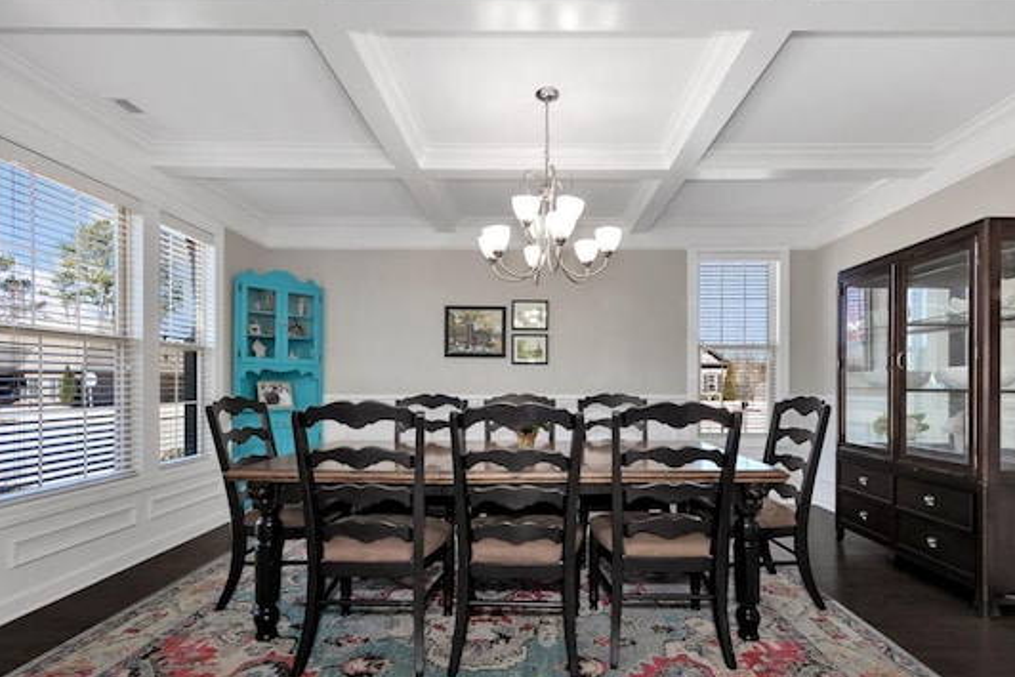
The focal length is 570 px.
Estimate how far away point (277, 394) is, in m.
5.074
